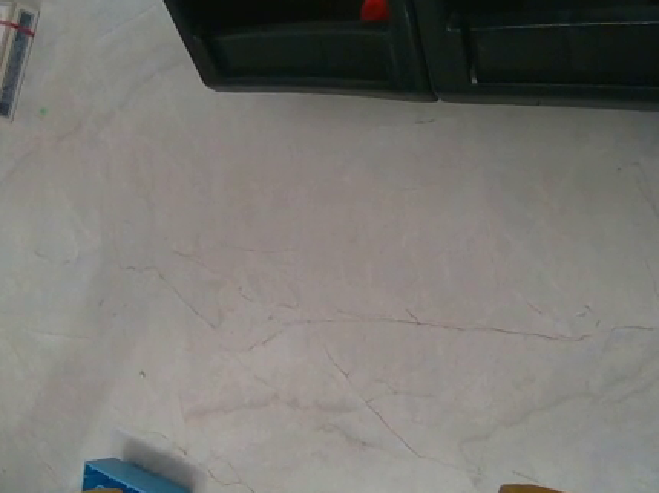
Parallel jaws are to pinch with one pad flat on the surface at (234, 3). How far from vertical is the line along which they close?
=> 88°
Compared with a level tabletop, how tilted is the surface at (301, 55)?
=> 50°
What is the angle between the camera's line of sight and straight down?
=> 37°
